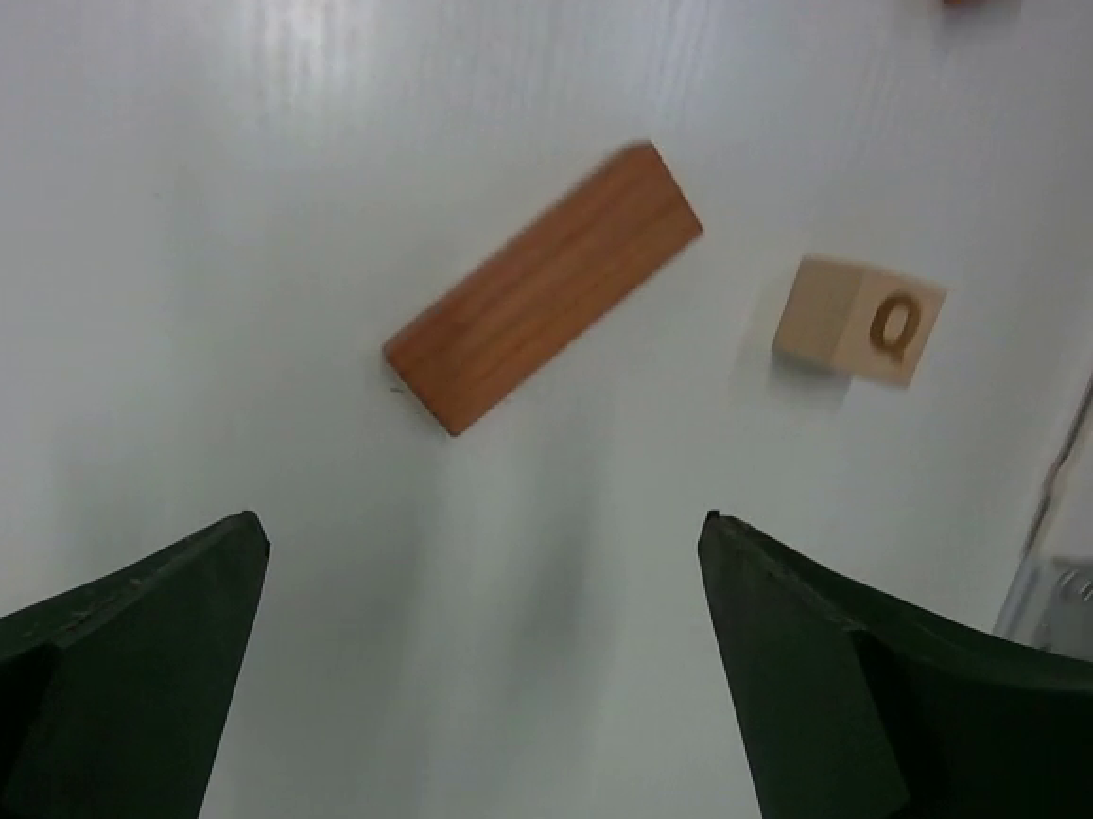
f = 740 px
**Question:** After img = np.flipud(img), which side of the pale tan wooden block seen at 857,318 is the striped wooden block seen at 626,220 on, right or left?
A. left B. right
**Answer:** A.

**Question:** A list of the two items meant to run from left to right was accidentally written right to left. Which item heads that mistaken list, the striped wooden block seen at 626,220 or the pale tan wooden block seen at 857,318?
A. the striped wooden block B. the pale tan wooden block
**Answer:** B.

